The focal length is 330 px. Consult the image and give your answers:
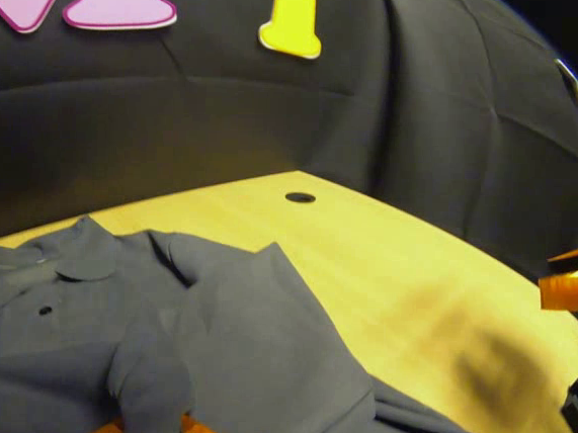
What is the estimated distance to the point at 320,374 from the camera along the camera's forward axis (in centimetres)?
20.9

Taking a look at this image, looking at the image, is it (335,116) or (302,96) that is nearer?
(302,96)

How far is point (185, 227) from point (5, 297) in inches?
10.19

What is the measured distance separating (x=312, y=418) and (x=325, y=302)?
149 millimetres

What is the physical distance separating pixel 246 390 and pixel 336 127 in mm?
647

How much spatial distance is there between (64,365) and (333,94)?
0.703m

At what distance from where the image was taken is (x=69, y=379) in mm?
148

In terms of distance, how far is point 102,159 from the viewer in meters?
0.406

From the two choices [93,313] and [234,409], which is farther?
[93,313]

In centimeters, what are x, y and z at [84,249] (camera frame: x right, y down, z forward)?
(-23.9, 3.9, 32.4)

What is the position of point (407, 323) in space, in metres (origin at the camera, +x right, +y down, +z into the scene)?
(0.131, 0.111, 0.305)

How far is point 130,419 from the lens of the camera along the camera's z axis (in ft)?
0.323

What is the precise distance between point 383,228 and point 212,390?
1.341 ft

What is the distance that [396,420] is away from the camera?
0.186 meters

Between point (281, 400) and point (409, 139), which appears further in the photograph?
point (409, 139)

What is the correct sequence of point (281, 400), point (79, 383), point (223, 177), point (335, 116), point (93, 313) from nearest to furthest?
point (79, 383)
point (281, 400)
point (93, 313)
point (223, 177)
point (335, 116)

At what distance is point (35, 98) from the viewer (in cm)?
29.1

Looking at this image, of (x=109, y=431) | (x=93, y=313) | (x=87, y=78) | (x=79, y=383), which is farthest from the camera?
(x=87, y=78)

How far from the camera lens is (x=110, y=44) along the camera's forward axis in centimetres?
32.3

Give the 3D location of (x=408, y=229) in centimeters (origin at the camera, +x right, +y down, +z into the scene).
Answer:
(21.0, 1.4, 53.8)

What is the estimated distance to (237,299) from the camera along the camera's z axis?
10.47 inches

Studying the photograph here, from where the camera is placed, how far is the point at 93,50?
31.2 cm

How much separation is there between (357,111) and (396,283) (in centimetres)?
48.1
